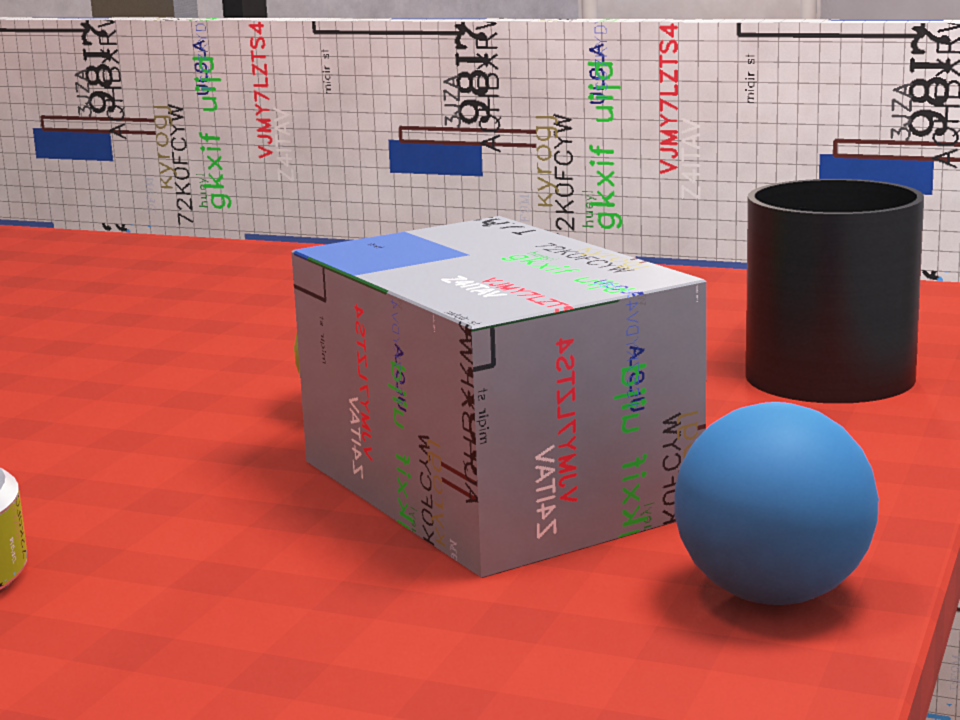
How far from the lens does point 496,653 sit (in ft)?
1.714

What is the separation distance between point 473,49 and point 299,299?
0.613 m

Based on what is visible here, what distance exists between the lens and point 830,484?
1.692 ft

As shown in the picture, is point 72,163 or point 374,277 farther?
point 72,163

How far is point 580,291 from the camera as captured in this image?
0.587 metres

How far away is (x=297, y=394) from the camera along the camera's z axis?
0.781 meters

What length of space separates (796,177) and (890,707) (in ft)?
2.427

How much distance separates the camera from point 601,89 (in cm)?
121.1

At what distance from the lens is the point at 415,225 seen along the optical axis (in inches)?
51.22

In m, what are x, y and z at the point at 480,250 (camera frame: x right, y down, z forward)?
(0.000, -0.043, 0.653)

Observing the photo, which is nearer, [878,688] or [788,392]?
[878,688]

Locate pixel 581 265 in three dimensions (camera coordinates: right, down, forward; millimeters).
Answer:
(38, -36, 623)

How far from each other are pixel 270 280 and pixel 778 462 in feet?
1.745

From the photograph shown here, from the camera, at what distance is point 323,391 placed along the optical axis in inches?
26.12

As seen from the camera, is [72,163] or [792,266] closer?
[792,266]

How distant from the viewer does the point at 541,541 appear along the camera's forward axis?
1.921 feet

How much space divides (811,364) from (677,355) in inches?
6.30

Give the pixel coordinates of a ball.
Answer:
[776,503]
